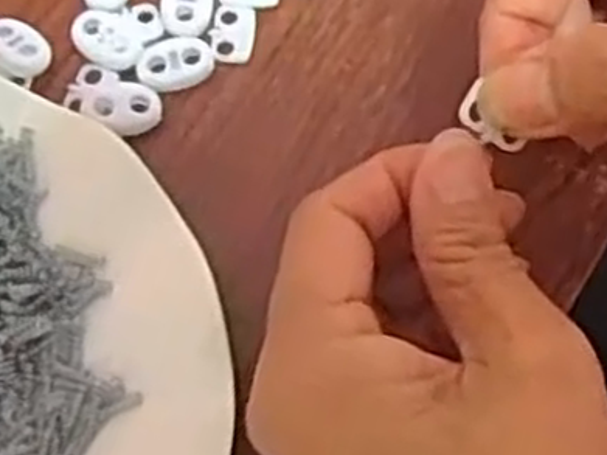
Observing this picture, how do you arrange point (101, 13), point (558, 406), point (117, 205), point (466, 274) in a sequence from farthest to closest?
point (101, 13)
point (117, 205)
point (466, 274)
point (558, 406)

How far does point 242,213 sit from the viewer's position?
12.31 inches

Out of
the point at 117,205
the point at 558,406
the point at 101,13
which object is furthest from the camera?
the point at 101,13

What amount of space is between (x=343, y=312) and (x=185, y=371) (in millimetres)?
62

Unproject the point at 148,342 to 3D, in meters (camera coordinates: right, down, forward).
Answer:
(-0.040, 0.029, 0.284)

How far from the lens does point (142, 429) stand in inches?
10.93

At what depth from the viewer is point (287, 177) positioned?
31.8 centimetres

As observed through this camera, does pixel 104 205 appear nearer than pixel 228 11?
Yes

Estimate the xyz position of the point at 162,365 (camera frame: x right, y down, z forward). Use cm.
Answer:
(-3.6, 3.5, 28.1)

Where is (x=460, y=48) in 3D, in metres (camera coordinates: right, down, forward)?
(0.048, -0.054, 0.330)

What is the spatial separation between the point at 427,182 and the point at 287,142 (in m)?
0.081

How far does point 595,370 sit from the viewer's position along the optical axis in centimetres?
22.6

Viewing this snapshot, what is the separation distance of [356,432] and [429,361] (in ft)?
0.071

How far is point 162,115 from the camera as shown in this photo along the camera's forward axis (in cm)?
31.9

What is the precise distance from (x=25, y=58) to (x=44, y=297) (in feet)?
0.242

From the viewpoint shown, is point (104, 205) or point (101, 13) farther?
point (101, 13)

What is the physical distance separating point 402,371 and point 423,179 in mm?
46

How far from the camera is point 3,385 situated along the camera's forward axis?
0.934 feet

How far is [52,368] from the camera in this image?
11.30 inches

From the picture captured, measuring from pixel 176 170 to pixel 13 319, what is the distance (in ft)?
0.203

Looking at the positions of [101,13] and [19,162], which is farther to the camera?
[101,13]

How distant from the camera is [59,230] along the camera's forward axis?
29.3cm

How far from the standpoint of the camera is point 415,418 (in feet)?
0.724
